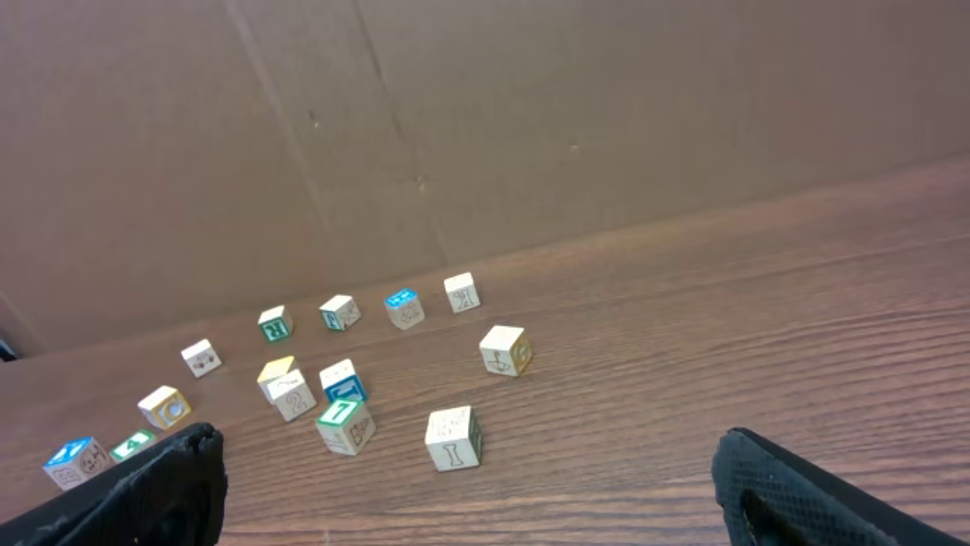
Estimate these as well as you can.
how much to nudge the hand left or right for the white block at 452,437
About 2 cm left, I think.
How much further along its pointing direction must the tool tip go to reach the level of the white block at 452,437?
18 cm along the approach axis.
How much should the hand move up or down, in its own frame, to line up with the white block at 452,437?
Shift 16 cm down.
